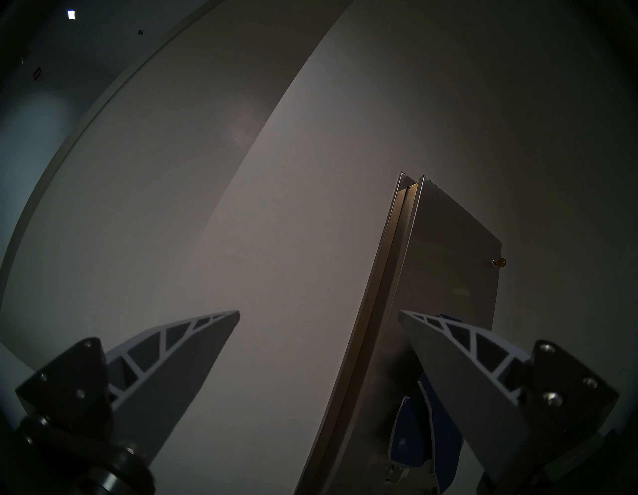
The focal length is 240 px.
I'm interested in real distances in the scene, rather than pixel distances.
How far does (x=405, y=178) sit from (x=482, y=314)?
0.336 metres

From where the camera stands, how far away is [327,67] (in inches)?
18.89

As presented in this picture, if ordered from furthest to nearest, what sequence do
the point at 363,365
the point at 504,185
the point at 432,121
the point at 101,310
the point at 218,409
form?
the point at 504,185 > the point at 432,121 > the point at 101,310 > the point at 363,365 > the point at 218,409

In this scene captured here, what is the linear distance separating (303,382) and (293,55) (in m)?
1.023

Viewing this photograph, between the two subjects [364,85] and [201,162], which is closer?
[364,85]

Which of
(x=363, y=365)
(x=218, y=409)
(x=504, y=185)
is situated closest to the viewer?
(x=218, y=409)

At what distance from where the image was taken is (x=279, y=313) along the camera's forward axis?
362 mm

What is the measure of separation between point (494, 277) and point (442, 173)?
280 millimetres

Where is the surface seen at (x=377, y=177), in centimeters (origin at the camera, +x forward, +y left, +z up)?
(48.6, -12.2, 14.6)

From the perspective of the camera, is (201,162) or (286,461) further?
(201,162)

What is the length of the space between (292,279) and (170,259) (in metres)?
0.365

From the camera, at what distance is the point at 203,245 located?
13.10 inches

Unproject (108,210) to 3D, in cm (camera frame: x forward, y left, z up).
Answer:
(50.6, 49.9, 9.0)

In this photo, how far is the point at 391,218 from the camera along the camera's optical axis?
0.476 metres

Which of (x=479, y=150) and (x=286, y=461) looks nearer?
(x=286, y=461)

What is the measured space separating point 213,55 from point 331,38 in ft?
1.378

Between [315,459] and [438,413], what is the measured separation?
204 millimetres

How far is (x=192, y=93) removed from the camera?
631 mm

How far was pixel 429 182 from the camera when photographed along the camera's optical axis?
46.8 cm

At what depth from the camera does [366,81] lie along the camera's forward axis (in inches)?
20.47

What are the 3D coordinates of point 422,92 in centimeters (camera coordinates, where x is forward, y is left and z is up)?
(60.3, -28.5, 42.5)

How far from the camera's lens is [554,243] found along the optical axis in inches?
25.12

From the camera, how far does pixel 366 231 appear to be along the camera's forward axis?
17.88 inches
